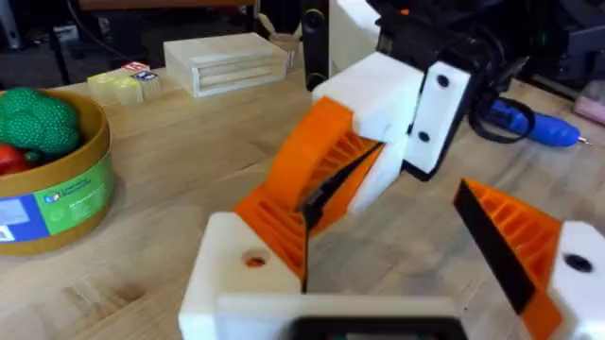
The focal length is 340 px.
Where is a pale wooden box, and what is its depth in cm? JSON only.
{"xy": [228, 62], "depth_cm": 59.5}
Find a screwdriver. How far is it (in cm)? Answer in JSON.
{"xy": [553, 132], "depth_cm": 57.5}
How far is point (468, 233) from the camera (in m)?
0.404
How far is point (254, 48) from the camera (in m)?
0.629
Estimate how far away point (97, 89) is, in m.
0.511
